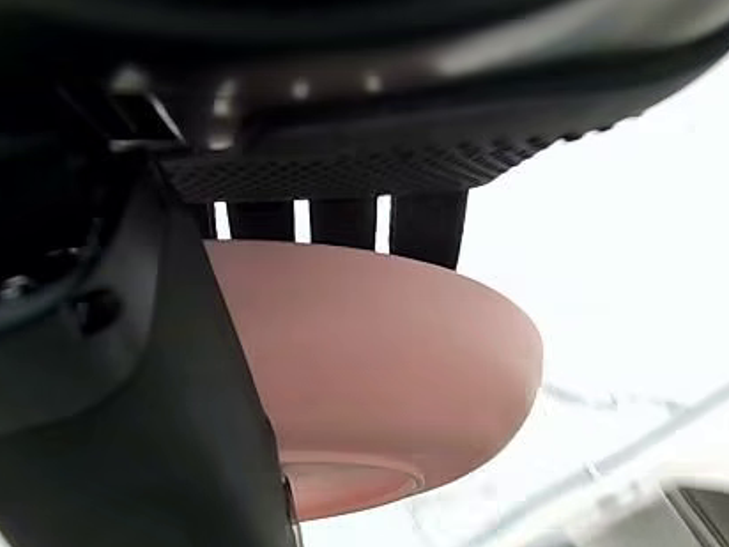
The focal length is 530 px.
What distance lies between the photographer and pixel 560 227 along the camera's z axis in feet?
1.690

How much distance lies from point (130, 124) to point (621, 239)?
517mm

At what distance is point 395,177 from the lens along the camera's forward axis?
2.96 inches

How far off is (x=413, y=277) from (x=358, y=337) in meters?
0.012

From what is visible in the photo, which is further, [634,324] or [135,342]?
[634,324]

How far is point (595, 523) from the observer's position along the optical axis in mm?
304

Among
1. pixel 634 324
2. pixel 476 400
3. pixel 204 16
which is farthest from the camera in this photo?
pixel 634 324

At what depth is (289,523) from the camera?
0.254 ft

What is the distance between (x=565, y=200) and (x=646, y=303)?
11.5 cm

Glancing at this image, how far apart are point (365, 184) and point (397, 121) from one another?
2.3 centimetres

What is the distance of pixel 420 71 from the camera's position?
5.0 cm

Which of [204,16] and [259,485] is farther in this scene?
[259,485]

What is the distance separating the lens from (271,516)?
6.6 centimetres

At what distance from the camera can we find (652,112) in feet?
1.744

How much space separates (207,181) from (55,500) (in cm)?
4.6

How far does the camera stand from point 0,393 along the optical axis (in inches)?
1.66

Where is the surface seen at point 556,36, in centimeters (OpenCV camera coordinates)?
(1.6, -1.9, 4.9)

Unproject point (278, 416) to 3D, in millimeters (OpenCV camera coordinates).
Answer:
(-12, 21, 73)

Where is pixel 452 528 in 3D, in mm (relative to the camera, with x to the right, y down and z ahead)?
(77, 224, 454)

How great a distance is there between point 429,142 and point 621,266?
0.488m

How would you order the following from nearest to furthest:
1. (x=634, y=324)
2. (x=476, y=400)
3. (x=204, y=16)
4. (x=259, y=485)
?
(x=204, y=16)
(x=259, y=485)
(x=476, y=400)
(x=634, y=324)

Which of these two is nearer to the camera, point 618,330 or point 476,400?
point 476,400

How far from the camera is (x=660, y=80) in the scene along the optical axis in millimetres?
63
